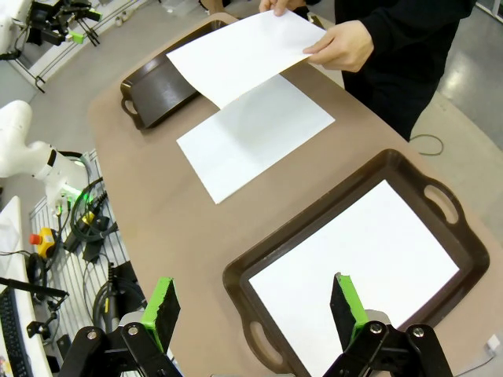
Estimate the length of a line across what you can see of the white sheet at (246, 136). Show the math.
Real size ≈ 29.4 cm
Opposite edges: (196, 172), (305, 95)
Size in pixels = sqrt((305 - 196)^2 + (172 - 95)^2) = 133 px
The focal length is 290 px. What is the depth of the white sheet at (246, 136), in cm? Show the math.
Distance = focal length * real size / size in pixels = 290 * 29.4 / 133 = 64.1 cm
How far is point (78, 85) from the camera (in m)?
2.647
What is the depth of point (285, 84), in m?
0.635
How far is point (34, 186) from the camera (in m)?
2.186
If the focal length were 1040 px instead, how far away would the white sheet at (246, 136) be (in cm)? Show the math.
Distance = focal length * real size / size in pixels = 1040 * 29.4 / 133 = 229.9 cm
